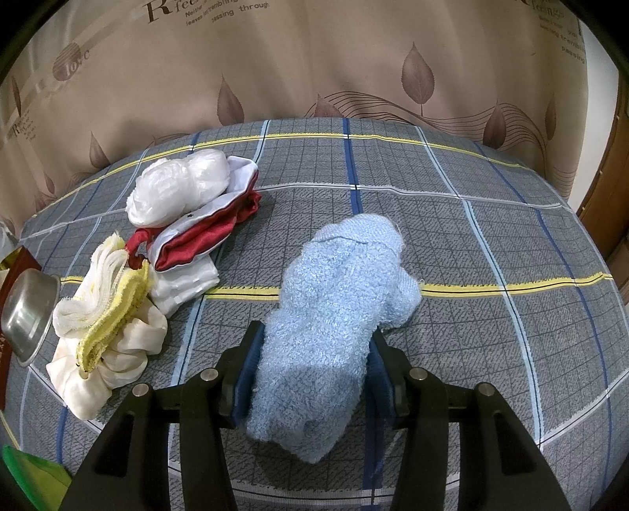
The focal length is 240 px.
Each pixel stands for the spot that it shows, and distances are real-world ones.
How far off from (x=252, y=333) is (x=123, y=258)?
79 millimetres

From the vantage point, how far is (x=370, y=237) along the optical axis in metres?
0.106

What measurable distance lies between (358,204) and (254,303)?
11.2 cm

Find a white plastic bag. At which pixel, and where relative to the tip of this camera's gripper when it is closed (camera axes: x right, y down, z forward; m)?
(181, 185), offset (-0.078, -0.083, -0.009)

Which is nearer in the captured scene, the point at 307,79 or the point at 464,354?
the point at 464,354

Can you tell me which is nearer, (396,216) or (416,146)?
(396,216)

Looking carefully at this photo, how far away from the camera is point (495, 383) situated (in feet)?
0.305

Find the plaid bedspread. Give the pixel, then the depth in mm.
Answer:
[472,244], 157 mm

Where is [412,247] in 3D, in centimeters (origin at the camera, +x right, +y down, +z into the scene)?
(6.8, -1.3, 15.7)

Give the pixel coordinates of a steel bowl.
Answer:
(28,315)

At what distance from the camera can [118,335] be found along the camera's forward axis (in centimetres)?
9.1

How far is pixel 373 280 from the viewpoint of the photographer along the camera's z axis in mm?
97

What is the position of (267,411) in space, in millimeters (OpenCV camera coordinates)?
(-16, 51, 73)

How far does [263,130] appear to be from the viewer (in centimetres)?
27.2

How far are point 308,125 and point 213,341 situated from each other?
0.273m

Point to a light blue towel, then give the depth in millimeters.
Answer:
(338, 299), 94 millimeters

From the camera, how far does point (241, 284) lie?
0.145 m

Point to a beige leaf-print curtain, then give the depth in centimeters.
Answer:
(315, 71), 23.9 centimeters

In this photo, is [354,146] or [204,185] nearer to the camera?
[204,185]

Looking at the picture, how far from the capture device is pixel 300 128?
0.890ft

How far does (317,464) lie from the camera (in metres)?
0.080

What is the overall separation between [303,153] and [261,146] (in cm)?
5.7
